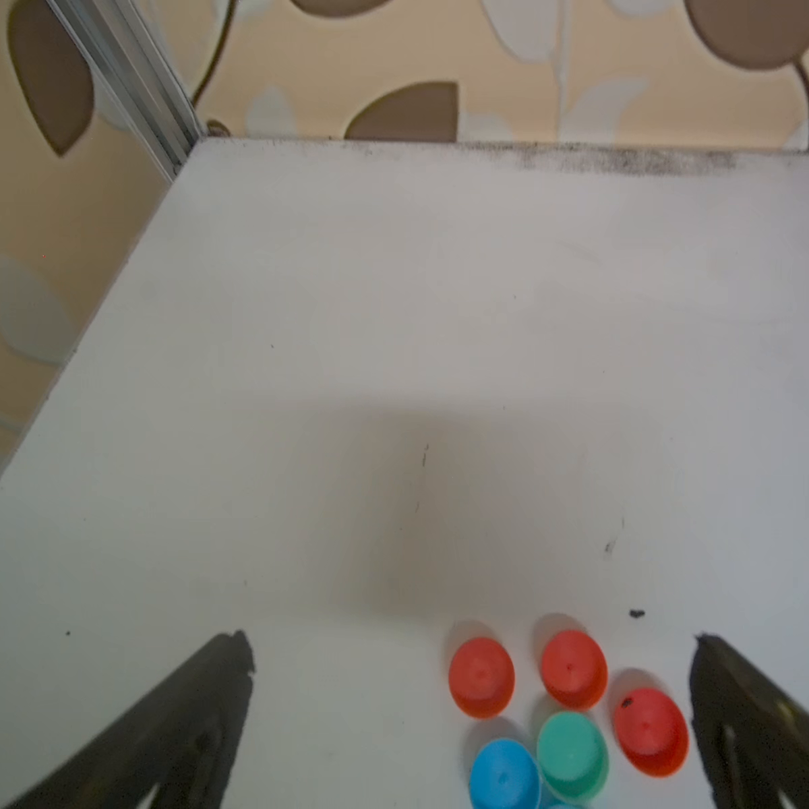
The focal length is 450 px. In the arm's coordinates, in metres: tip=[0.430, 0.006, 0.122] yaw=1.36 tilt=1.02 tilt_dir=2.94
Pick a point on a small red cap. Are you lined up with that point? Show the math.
Small red cap: pixel (574, 669)
Where the gripper would land if lowered straight down: (472, 676)
Offset right in the image ≈ 0.042 m
Offset up in the image ≈ 0.002 m
Image right, in the arm's axes = (cos(yaw), sin(yaw)) = (cos(1.36), sin(1.36)) = (0.209, 0.978)
Image up, in the arm's axes = (-sin(yaw), cos(yaw)) = (-0.978, 0.209)
Move = offset right × image right + offset up × image up = 0.042 × (0.209, 0.978) + 0.002 × (-0.978, 0.209) = (0.007, 0.041) m
New position = tip + move = (0.430, 0.006) + (0.007, 0.041) = (0.437, 0.047) m
Length of the move = √(0.007² + 0.041²) = 0.042 m
Lined up (within 0.02 m)? 0.042 ≥ 0.02, so no
